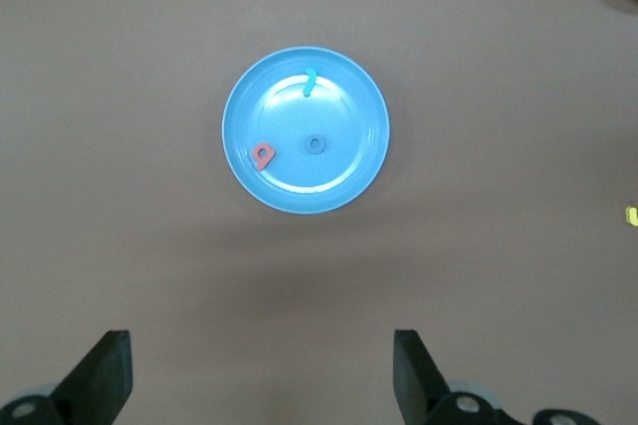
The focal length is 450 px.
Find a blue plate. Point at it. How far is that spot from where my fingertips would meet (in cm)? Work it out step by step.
Where the fingertips would meet: at (264, 339), depth ~ 16.4 cm
Blue plate: at (305, 121), depth ~ 54.4 cm
Ahead = object depth - fingertip depth = 54.4 - 16.4 = 38.0 cm
Right of the fingertips ~ 2.6 cm
Down from the fingertips ~ -12.4 cm
Distance = sqrt(ahead**2 + right**2 + down**2) = sqrt(38.0**2 + 2.6**2 + (-12.4)**2) = 40.1 cm
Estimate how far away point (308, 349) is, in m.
0.585
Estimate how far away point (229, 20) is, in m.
0.537
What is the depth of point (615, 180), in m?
0.547
